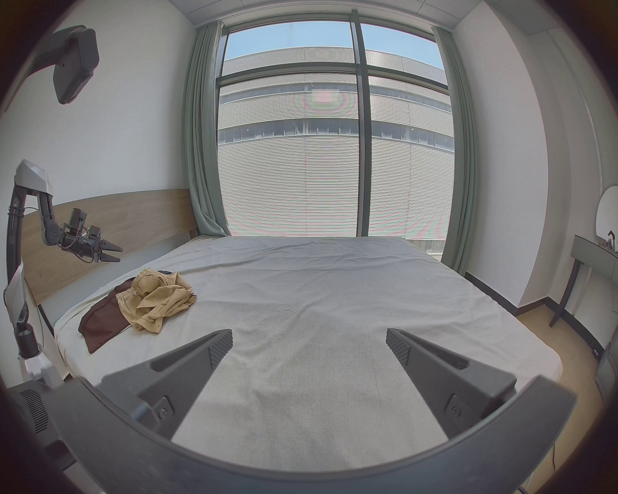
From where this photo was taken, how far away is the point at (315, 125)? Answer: 1.297m
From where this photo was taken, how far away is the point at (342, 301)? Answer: 0.568m
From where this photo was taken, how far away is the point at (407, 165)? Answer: 1.275m
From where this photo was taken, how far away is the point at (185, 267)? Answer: 0.816m
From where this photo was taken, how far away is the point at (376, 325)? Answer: 0.436m
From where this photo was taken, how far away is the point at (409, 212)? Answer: 1.394m
